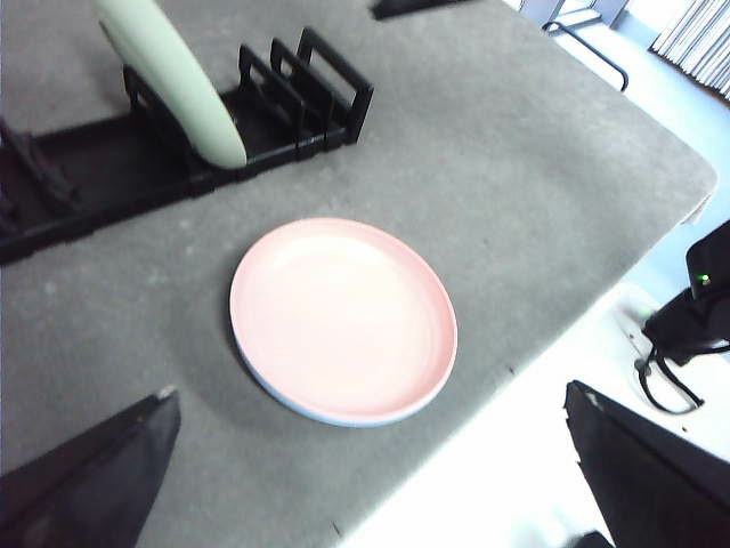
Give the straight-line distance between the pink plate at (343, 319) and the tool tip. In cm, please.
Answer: 35.3
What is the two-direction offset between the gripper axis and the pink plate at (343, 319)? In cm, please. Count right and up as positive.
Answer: (-2.9, -13.3)
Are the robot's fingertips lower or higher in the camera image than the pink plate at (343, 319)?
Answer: lower
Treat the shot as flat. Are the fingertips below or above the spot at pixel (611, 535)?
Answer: above
